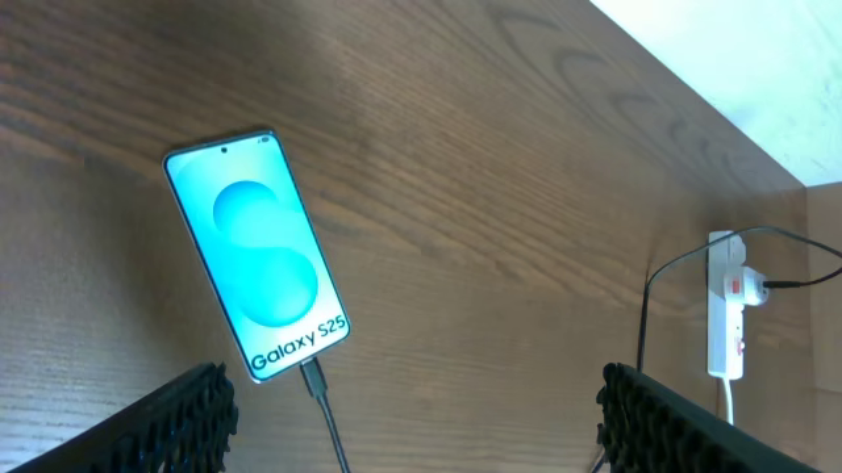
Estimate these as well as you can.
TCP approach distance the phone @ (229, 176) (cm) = 17.7
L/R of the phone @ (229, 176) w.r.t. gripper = left
